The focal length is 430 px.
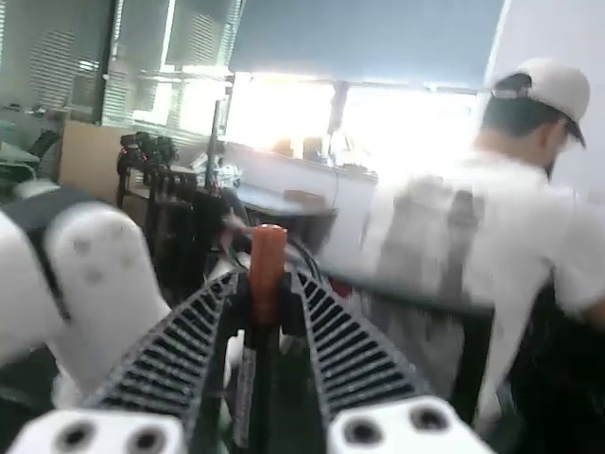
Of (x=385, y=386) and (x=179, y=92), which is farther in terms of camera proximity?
(x=179, y=92)

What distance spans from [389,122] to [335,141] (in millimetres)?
311

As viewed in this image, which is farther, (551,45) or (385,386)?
(551,45)

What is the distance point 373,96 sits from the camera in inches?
86.43

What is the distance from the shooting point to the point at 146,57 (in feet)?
8.278

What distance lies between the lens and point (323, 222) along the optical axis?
228.5 centimetres

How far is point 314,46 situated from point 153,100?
99.4cm

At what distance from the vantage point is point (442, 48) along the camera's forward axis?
78.98 inches

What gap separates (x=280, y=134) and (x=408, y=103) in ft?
2.491

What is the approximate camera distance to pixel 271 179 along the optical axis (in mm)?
2464

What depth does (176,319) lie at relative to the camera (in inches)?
4.11

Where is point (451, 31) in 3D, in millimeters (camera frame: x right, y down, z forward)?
(714, -876, 1989)

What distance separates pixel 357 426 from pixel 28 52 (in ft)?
8.832

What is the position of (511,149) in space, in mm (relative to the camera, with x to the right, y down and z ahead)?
(374, -124, 750)

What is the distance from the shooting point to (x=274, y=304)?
12.5cm

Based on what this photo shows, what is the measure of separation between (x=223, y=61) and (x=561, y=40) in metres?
1.854

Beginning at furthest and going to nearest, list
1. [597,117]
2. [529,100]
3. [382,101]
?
[382,101] → [597,117] → [529,100]

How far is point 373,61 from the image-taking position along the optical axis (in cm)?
219.8

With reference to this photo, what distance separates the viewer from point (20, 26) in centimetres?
216.9

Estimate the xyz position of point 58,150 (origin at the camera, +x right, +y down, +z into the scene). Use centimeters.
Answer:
(-117.1, -34.6, 211.2)

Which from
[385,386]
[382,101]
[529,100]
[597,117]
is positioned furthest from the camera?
[382,101]

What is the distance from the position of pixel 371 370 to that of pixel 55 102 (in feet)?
8.626
